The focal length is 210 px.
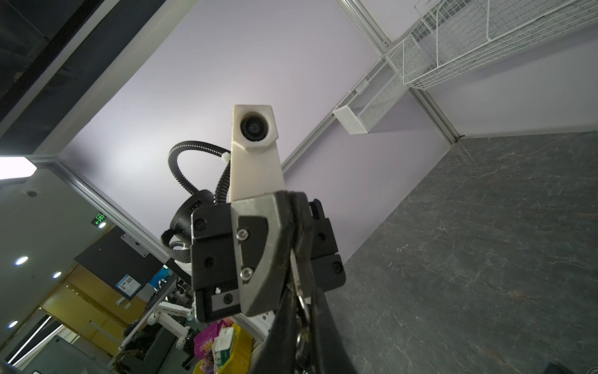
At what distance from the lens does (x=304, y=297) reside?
83 millimetres

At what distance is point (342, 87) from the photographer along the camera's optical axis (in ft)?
2.412

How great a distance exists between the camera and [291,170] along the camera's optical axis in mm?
754

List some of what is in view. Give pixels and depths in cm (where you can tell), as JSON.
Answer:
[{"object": "ring", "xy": [301, 304]}, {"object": "silver key", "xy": [296, 275], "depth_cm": 8.8}]

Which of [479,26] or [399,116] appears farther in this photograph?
[399,116]

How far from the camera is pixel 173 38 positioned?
26.22 inches

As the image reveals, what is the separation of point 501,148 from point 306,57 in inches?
24.92

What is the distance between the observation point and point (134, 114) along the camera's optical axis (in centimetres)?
68.0

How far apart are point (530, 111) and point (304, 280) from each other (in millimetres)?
757

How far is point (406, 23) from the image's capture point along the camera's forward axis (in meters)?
0.601

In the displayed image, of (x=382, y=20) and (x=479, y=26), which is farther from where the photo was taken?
(x=382, y=20)

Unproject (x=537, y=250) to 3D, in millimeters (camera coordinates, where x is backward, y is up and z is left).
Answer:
(-366, -115, -410)

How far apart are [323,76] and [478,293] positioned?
0.679 m

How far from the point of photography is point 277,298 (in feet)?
0.345

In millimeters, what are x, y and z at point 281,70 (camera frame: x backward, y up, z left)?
(-709, 348, 73)

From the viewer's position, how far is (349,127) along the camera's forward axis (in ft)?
2.274

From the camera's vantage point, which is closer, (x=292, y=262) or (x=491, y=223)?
(x=292, y=262)

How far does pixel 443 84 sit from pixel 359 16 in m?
0.345
